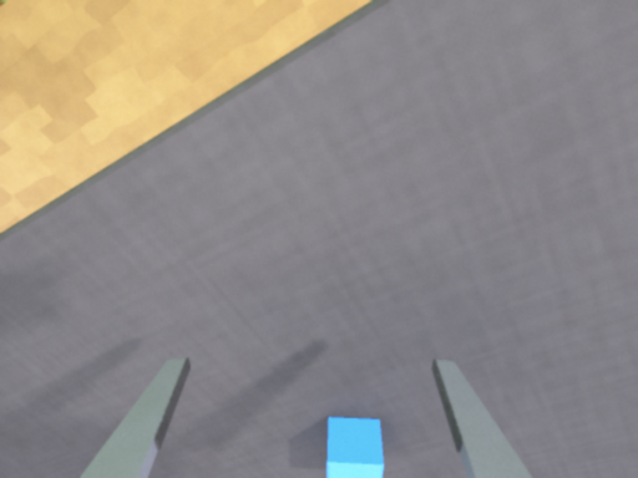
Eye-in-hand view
What's the z-distance of the spot at (440,140) from the camera?
Answer:
around 14.5 cm
Of the cube at (354,448) and the spot at (449,4), which one is farther from the camera?
Answer:
the cube at (354,448)
camera to the spot at (297,301) longer than camera to the spot at (421,164)?
Answer:
yes
Which object has the greater depth, the spot at (342,352) or the spot at (171,84)?
Answer:
the spot at (171,84)
Find the depth of the spot at (185,6).
Answer:
around 78.5 cm
